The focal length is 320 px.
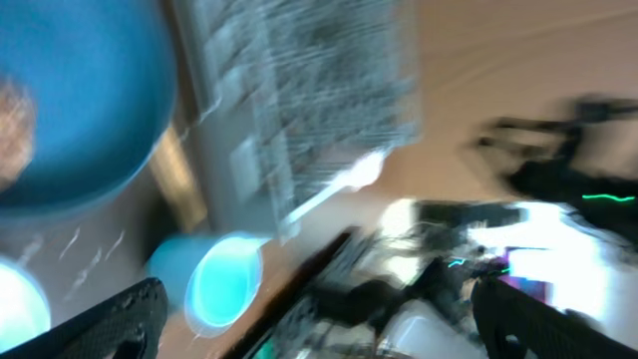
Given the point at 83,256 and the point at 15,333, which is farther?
the point at 83,256

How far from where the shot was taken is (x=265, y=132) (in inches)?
12.65

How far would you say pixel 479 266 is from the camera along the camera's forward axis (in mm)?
2240

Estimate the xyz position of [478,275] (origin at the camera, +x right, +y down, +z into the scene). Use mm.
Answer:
(1056, 645, 2170)

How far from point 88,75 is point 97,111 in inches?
1.13

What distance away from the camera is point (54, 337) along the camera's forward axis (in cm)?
6.1

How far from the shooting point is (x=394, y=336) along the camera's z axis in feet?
1.415

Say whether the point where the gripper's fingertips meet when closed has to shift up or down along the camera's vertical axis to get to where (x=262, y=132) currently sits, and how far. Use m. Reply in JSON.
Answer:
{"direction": "up", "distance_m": 0.081}

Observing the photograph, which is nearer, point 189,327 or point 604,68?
point 189,327

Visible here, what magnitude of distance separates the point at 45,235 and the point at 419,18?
85.5 cm

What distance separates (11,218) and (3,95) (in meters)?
0.079

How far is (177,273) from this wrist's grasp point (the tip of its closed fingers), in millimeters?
219

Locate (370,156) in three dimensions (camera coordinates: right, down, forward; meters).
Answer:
(0.074, -0.036, 0.493)

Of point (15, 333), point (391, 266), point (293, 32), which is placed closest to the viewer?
point (15, 333)

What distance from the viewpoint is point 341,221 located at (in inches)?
25.39

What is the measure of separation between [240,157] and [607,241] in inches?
15.77

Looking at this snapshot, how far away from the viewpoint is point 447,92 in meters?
0.836

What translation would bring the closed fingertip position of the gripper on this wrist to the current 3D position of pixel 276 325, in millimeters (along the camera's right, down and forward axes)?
(-63, 173, 363)

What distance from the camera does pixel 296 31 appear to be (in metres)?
0.484

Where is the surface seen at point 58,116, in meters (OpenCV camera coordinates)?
(-0.200, -0.049, 0.243)

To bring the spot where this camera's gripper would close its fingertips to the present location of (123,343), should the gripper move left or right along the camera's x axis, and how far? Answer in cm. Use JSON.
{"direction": "left", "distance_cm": 4.7}

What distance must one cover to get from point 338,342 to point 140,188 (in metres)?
0.403

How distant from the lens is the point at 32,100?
23.0cm

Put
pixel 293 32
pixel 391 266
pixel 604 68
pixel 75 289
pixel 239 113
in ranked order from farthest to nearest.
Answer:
pixel 391 266 → pixel 604 68 → pixel 293 32 → pixel 239 113 → pixel 75 289

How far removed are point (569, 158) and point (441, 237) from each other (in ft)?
9.210

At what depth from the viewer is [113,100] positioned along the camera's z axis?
271 millimetres

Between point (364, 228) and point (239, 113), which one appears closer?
point (239, 113)
